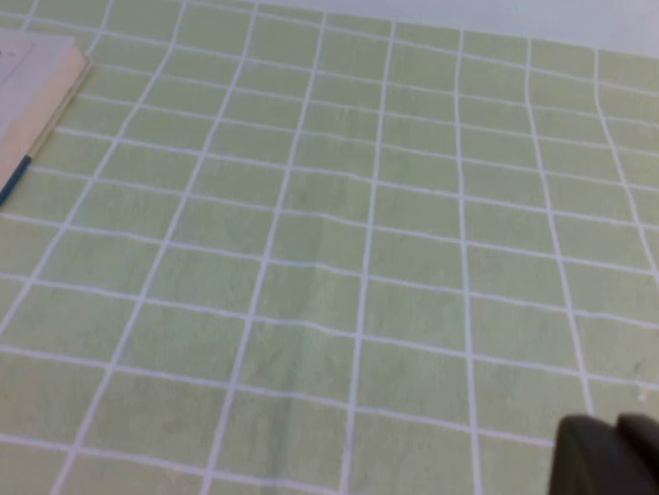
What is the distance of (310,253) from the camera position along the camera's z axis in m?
0.38

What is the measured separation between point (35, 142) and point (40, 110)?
2.6 cm

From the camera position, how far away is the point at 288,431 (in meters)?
0.29

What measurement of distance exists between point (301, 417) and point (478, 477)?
6.9 centimetres

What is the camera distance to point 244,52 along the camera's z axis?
0.53 metres

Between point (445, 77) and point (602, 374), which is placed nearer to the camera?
point (602, 374)

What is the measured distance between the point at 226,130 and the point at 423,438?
9.04 inches

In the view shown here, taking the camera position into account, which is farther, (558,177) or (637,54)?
(637,54)

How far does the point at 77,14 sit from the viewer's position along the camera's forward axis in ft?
1.73

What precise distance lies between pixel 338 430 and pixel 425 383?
47 mm

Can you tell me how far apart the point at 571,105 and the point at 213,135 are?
0.839ft

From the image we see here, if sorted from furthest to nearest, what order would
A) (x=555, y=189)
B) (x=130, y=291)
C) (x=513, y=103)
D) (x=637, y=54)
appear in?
(x=637, y=54)
(x=513, y=103)
(x=555, y=189)
(x=130, y=291)

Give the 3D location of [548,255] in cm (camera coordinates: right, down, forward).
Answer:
(11.3, 0.4, 40.6)

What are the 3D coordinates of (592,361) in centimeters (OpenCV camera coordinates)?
(11.6, 5.1, 34.8)

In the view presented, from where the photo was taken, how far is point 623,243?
1.396 feet

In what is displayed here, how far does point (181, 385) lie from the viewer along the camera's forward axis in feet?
0.98

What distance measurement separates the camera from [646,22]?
0.60 meters

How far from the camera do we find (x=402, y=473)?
285 millimetres

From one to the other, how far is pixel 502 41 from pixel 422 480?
0.41 m

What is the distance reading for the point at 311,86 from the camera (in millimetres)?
509

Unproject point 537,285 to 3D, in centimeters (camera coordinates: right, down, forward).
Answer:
(10.2, 1.9, 38.5)

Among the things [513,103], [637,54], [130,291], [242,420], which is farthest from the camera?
[637,54]

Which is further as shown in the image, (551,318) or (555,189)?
(555,189)
